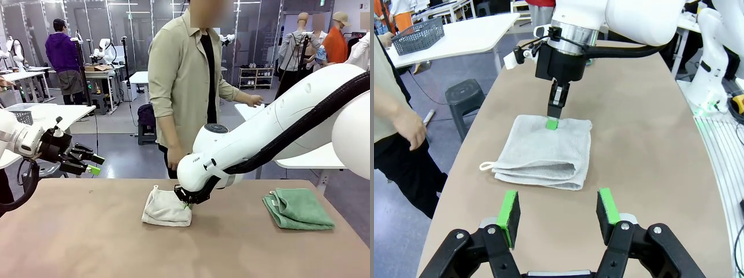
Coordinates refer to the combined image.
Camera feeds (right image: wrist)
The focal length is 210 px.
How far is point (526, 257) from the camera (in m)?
0.308
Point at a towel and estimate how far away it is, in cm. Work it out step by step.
Position in the image: (548, 152)
Edge pixels: (503, 148), (589, 155)
Size in the image = sqrt((589 - 503)**2 + (155 - 148)**2) = 86 px
Real size ~ 18.6 cm
Distance from the camera = focal length * real size / size in the image = 210 * 18.6 / 86 = 45.4 cm
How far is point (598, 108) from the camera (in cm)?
53.0
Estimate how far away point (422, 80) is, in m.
2.457
